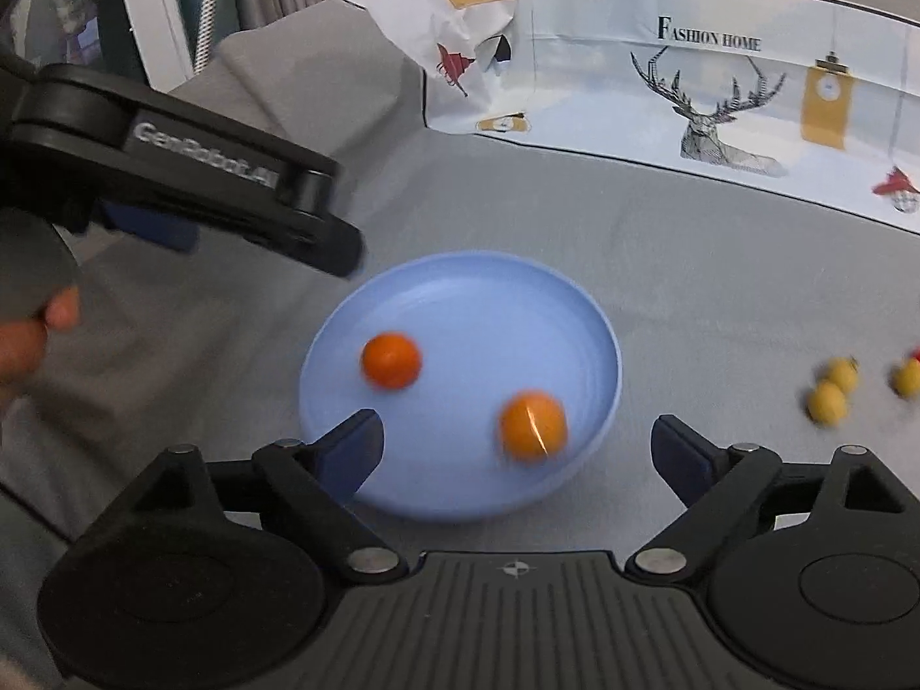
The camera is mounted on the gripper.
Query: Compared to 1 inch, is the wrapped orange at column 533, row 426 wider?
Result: Yes
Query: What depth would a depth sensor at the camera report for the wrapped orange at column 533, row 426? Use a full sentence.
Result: The wrapped orange at column 533, row 426 lies at roughly 9.8 inches from the camera.
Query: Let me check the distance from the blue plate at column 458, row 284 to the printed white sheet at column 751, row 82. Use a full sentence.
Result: A string stretched from the blue plate at column 458, row 284 to the printed white sheet at column 751, row 82 would measure 17.1 inches.
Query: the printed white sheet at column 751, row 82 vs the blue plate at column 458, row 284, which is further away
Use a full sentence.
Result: Of the pair the printed white sheet at column 751, row 82 and the blue plate at column 458, row 284, the one farther out is the printed white sheet.
